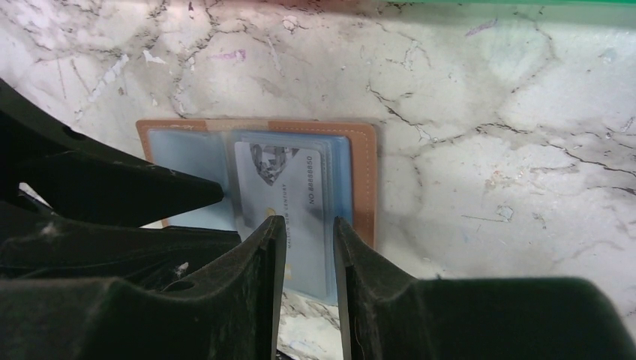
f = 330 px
Say how far pixel (x=106, y=270) is from pixel (x=241, y=160).
(A) 180 mm
(B) 56 mm
(C) 122 mm
(D) 82 mm
D
Who's closer to the camera, pixel (x=106, y=270) or pixel (x=165, y=85)?
(A) pixel (x=165, y=85)
(B) pixel (x=106, y=270)
B
If I'm looking through this camera, how far away is pixel (x=241, y=160)?
(A) 59 mm
(B) 103 mm
(C) 179 mm
(D) 311 mm
C
Work out whether pixel (x=363, y=103) or pixel (x=328, y=322) is the more distant one.
(A) pixel (x=363, y=103)
(B) pixel (x=328, y=322)
B
From the camera, how far is pixel (x=499, y=196)?
(A) 77 mm
(B) 140 mm
(C) 42 mm
B
Could you work out the distance between pixel (x=328, y=322) and pixel (x=310, y=29)?
(A) 98 mm
(B) 172 mm
B
Report the depth value at pixel (x=310, y=29).
(A) 1013 mm
(B) 536 mm
(C) 150 mm
(D) 283 mm
C
